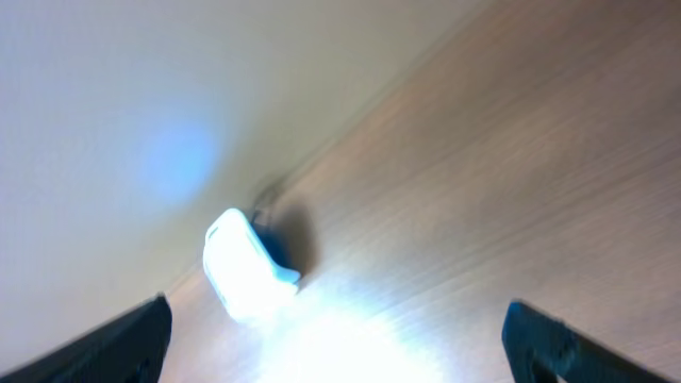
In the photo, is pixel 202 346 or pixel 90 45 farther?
pixel 202 346

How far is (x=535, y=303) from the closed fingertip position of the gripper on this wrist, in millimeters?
296

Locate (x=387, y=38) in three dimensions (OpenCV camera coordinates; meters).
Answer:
(0.056, -0.169, 0.383)

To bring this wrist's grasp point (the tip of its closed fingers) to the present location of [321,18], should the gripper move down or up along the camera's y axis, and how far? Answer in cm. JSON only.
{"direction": "up", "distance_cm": 20.1}

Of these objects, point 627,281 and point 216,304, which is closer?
point 627,281

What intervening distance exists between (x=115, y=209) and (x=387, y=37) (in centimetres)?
38.9

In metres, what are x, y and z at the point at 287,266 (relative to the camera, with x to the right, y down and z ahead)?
(-0.073, 0.113, 0.512)

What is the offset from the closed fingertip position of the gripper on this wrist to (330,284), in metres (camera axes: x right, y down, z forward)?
(-0.009, 0.090, 0.363)

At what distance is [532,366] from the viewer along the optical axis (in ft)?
0.269

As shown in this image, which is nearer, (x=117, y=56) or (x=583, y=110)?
(x=117, y=56)

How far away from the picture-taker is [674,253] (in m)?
0.269

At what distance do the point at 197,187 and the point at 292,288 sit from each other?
189mm

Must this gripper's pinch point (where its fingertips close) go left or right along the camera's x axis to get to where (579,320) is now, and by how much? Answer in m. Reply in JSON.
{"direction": "right", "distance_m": 0.209}

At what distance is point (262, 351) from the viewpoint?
50.5 centimetres

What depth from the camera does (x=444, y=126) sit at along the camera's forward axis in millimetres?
409

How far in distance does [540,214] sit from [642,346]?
124 mm

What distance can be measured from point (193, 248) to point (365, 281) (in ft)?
1.015

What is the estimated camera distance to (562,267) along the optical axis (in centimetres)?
31.0

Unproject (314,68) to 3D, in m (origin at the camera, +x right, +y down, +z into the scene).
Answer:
(-0.025, -0.133, 0.377)

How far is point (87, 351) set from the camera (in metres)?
0.064

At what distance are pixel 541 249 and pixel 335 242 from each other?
0.797ft

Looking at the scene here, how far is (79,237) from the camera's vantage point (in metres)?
0.446

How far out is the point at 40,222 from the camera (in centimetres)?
40.2

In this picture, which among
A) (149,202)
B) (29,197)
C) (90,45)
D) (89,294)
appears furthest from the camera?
(89,294)

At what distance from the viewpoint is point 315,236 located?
0.491 m

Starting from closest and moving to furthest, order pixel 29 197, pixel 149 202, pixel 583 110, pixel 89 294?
pixel 583 110, pixel 29 197, pixel 149 202, pixel 89 294

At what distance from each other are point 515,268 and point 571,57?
218 mm
